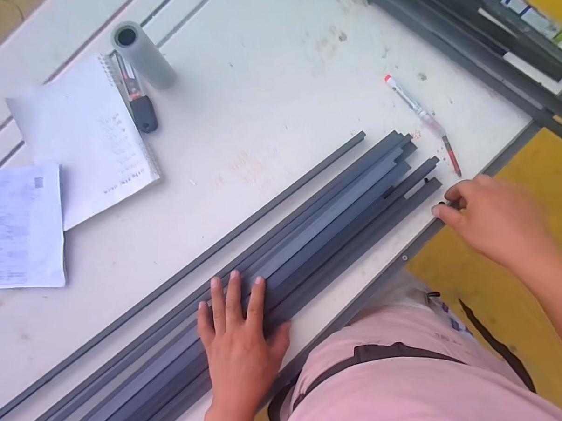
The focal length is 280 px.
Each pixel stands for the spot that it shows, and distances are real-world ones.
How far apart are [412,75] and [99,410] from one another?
722mm

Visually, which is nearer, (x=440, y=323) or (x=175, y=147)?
(x=440, y=323)

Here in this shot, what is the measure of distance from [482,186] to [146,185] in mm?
494

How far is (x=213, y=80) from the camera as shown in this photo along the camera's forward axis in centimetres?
48.5

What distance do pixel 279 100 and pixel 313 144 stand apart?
0.095 metres

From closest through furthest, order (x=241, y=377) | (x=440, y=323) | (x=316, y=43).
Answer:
(x=241, y=377)
(x=440, y=323)
(x=316, y=43)

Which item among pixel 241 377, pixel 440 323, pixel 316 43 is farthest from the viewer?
pixel 316 43

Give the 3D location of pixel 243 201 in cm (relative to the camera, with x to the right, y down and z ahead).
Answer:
(-6.3, -1.5, 46.4)

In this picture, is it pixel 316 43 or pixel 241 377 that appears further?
pixel 316 43

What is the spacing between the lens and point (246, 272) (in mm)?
423

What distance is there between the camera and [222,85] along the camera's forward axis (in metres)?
0.483

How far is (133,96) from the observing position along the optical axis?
18.85 inches

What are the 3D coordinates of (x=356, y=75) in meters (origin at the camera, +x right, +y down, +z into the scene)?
(0.126, -0.227, 0.465)

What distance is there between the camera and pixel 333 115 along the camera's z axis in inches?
18.43

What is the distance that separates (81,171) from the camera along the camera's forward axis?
0.469 meters

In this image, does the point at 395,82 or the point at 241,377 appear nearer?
the point at 241,377

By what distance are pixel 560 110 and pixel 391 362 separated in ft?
1.488

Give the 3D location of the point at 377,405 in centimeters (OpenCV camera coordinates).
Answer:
(8.9, 18.0, 25.6)

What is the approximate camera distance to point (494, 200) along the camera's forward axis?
1.095 ft

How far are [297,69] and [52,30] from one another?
18.76 inches

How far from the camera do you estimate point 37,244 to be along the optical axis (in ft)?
1.594

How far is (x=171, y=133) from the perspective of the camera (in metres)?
0.480

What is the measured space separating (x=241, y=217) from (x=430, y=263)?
114.9 cm
